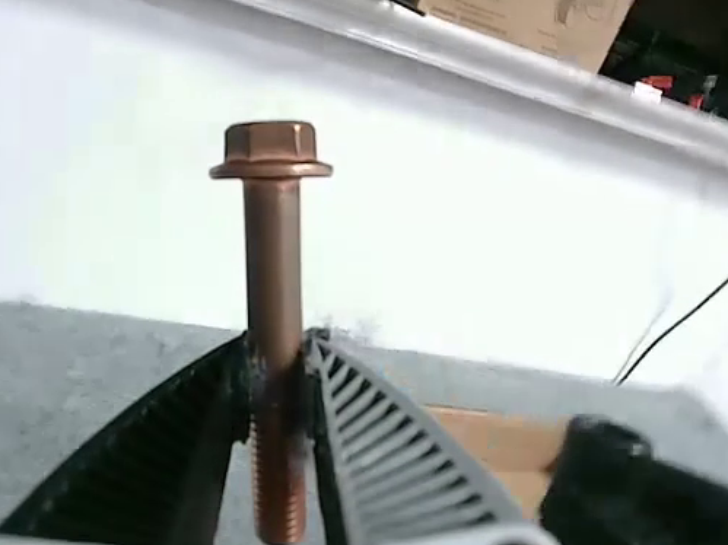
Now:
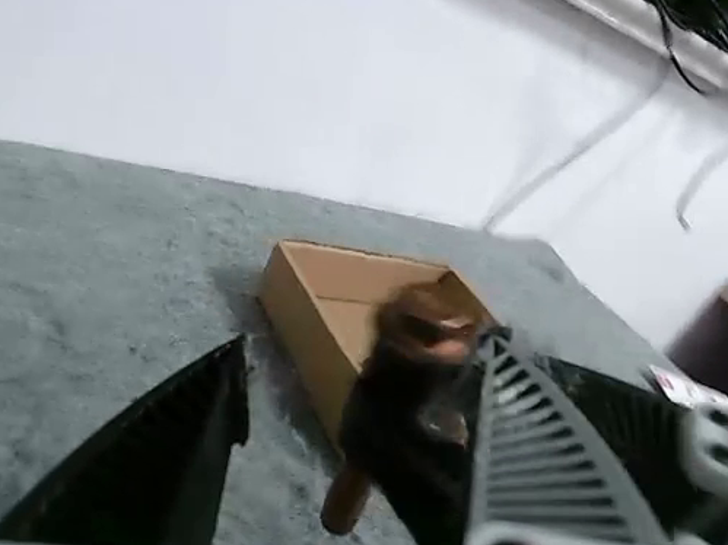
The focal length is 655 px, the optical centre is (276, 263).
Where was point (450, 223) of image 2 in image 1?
[581, 375]
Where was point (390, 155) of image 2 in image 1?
[506, 308]
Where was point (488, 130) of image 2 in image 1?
[609, 277]
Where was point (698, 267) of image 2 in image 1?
out of view
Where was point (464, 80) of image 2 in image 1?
[577, 231]
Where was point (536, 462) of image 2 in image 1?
on the gripper
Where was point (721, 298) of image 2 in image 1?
out of view
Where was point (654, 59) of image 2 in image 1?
out of view
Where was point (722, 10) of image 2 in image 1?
out of view
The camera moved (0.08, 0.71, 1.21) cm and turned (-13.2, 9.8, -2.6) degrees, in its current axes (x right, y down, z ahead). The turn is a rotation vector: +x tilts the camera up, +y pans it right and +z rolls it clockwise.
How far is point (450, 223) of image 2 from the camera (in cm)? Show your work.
Same point in image 1: (581, 375)
Lens distortion: small
With the camera's turn undone = (581, 375) rotated by (13.2, -9.8, 2.6) degrees = (448, 231)
Parallax in y = 231 - 223 = 8 px, too small to triangulate
Depth ~ 70.1 cm
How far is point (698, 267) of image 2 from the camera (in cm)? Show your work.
Same point in image 1: out of view, so can't triangulate
Depth ~ 102.8 cm
